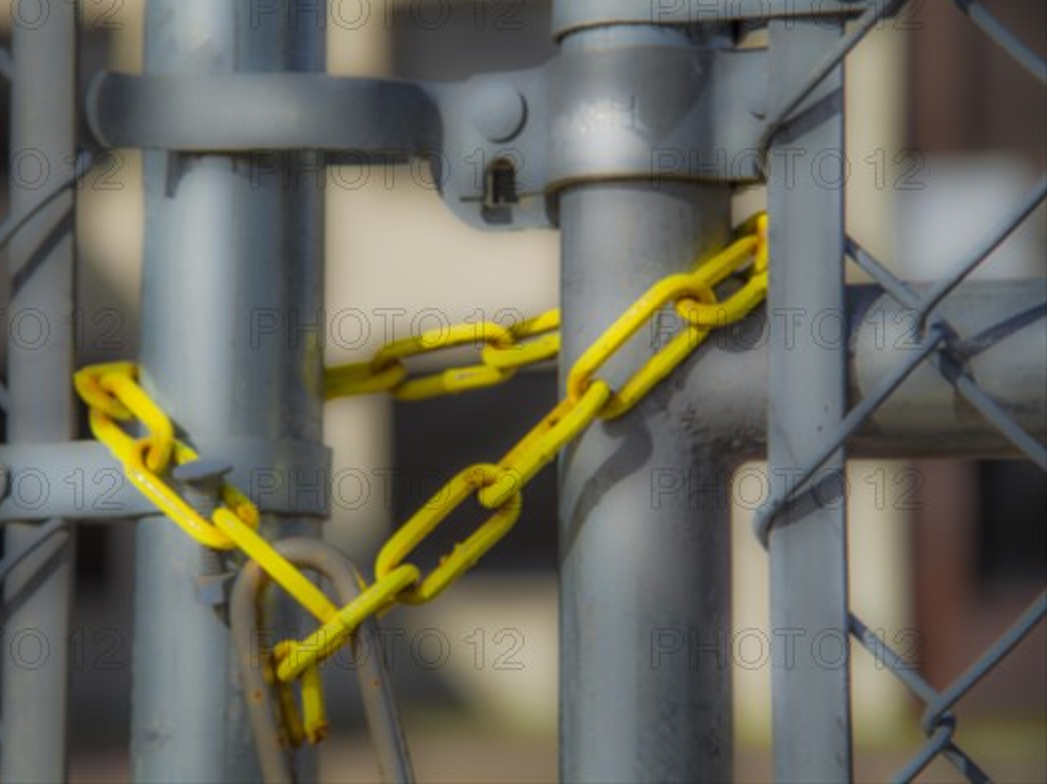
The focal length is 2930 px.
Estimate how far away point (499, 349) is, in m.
0.812
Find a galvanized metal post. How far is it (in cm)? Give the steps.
Location: (639, 487)
Opposite edges: (609, 1), (645, 781)
Size in the image = sqrt((645 - 609)^2 + (781 - 1)^2) = 781 px
Real size ≈ 21.1 cm
Distance = focal length * real size / size in the image = 2930 * 21.1 / 781 = 79.2 cm
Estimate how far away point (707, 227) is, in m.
0.800
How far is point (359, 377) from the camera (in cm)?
84.0
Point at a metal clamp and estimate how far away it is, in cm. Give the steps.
Location: (473, 121)
Opposite edges: (89, 121), (755, 127)
Size in the image = sqrt((755 - 89)^2 + (127 - 121)^2) = 666 px
Real size ≈ 18.2 cm
Distance = focal length * real size / size in the image = 2930 * 18.2 / 666 = 80.1 cm
